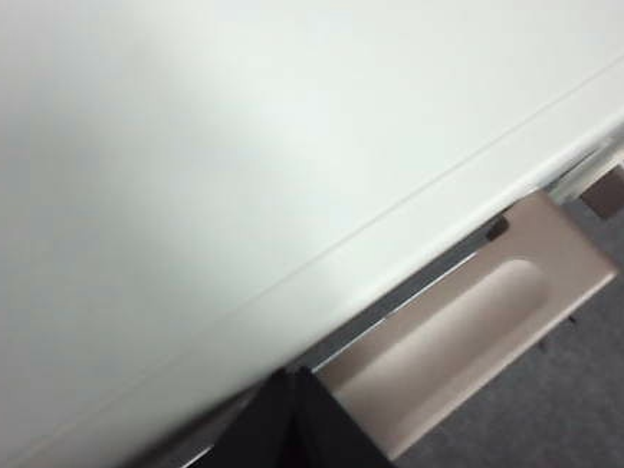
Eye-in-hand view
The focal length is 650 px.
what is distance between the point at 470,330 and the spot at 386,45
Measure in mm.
63 millimeters.
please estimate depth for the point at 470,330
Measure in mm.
139 millimeters.
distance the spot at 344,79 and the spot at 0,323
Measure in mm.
79 millimeters.
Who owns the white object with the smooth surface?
Can't tell from the photo.
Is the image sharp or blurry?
Somewhat blurry.
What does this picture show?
A close, tilted view of a smooth white surface with a beige-pink piece with a rounded recess beside it, above a dark grey surface, and a dark shape at the bottom edge.
